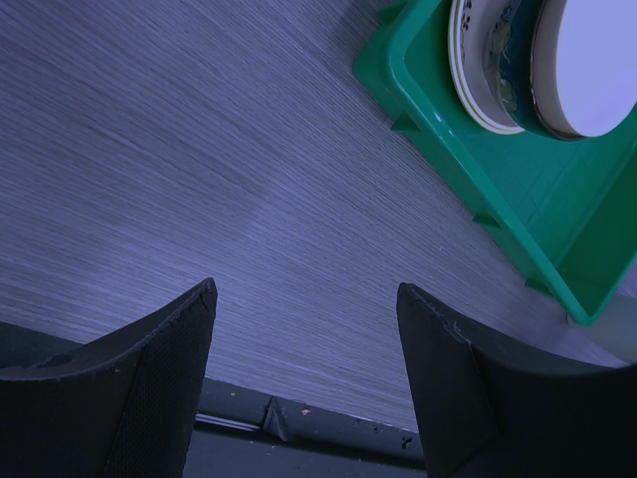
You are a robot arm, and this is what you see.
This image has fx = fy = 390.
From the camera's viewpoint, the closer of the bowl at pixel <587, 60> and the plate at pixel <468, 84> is the bowl.
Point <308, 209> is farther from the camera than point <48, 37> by 0.09m.
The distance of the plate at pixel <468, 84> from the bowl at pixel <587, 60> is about 0.07m.
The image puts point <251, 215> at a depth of 0.26m.
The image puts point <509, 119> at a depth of 0.30m.
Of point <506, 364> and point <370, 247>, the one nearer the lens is point <506, 364>.
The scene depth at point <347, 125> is 0.27m.
